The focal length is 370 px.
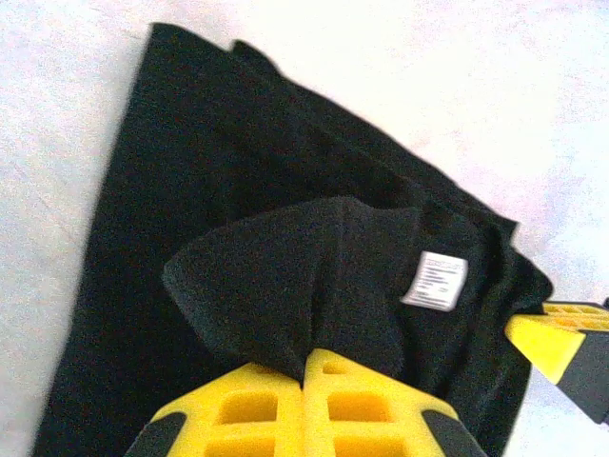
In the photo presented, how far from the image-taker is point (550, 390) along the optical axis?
14.23 inches

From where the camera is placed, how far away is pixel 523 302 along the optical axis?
236 millimetres

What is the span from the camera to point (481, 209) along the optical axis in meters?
0.228

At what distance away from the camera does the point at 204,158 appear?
0.383 ft

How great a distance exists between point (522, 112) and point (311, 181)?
0.644ft

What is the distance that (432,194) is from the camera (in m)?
0.196

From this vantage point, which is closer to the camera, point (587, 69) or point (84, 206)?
point (84, 206)

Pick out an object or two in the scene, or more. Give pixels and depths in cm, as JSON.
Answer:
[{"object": "white label", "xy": [434, 282], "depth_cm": 17.1}, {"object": "black t-shirt", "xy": [238, 238], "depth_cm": 9.1}]

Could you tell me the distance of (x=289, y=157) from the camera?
134 millimetres

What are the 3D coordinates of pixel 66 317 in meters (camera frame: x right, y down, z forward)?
(-0.067, 0.025, 0.106)

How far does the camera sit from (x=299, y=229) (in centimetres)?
9.6

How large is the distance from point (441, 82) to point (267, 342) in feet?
0.567

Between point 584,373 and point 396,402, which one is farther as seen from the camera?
point 584,373

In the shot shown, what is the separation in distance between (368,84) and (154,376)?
0.142 m

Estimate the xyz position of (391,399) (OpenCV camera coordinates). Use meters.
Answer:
(0.017, 0.030, 0.067)

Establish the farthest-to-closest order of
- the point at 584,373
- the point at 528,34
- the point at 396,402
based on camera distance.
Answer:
the point at 528,34 → the point at 584,373 → the point at 396,402

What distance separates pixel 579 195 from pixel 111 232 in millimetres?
392

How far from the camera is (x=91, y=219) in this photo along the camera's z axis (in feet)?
0.351
